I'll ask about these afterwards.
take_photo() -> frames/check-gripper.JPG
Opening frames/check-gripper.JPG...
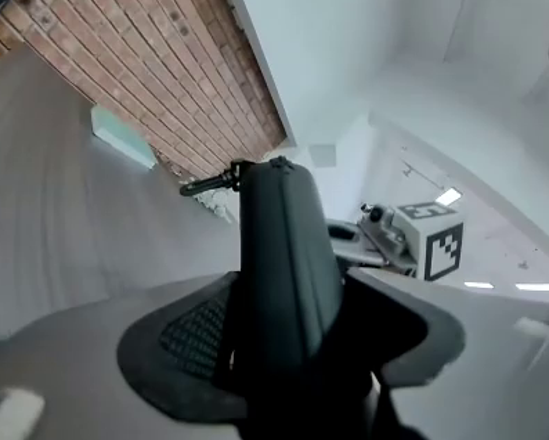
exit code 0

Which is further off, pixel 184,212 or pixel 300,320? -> Pixel 184,212.
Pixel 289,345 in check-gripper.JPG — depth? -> 3.6 in.
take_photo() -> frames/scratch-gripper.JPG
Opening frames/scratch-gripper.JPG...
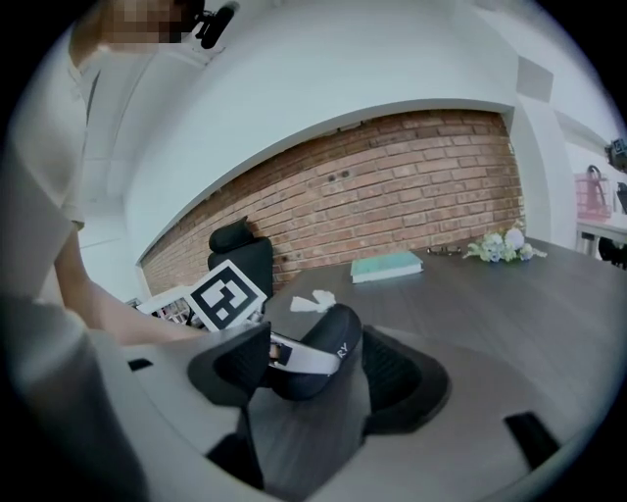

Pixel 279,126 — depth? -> 22.7 in.
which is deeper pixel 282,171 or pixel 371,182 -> Pixel 282,171.
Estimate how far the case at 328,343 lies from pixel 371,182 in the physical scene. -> 27.6 in.
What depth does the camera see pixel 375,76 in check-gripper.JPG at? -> 60.2 in.
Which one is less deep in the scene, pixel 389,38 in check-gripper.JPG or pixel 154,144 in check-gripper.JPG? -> Pixel 154,144 in check-gripper.JPG.
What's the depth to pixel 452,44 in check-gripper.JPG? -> 43.0 in.
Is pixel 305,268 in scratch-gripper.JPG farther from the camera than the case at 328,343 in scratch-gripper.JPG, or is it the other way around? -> Pixel 305,268 in scratch-gripper.JPG.
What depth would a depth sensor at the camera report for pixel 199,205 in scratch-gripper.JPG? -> 40.2 in.
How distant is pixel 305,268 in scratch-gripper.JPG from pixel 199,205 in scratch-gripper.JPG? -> 40.9 in.
